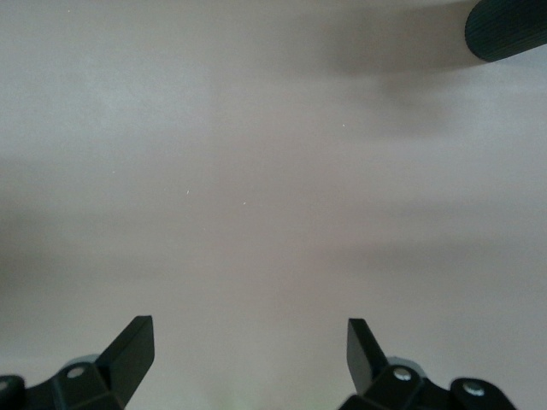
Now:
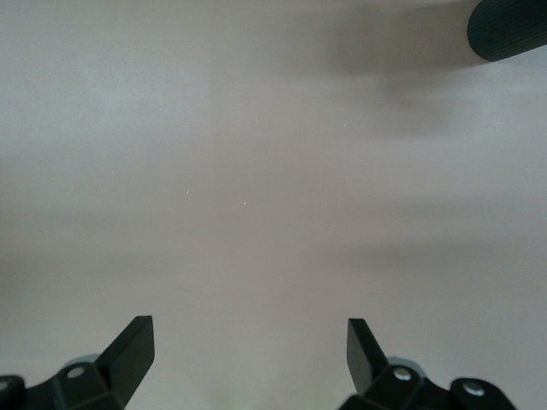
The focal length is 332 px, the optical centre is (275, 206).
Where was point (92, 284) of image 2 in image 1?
[93, 284]
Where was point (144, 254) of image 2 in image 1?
[144, 254]
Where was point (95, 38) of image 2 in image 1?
[96, 40]
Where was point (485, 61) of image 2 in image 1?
[482, 62]
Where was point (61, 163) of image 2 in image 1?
[61, 164]
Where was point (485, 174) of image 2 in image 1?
[484, 174]
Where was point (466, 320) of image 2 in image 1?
[465, 320]
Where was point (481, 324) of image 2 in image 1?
[481, 323]
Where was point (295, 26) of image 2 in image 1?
[294, 27]
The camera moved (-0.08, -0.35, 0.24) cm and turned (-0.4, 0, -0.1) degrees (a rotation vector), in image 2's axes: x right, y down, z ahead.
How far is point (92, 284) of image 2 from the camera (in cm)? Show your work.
In image 1: (93, 284)
Lens distortion: small
Corrected for the turn = (93, 284) rotated by (0.4, 0, 0.1) degrees = (93, 281)
Parallax in y = 281 - 284 = -3 px, too small to triangulate
Depth ≈ 59.6 cm
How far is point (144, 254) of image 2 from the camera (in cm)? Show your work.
In image 1: (144, 254)
Lens distortion: small
Corrected for the turn = (144, 254) rotated by (0.4, 0, 0.1) degrees = (144, 251)
Parallax in y = 251 - 254 = -3 px, too small to triangulate
Depth ≈ 58.1 cm
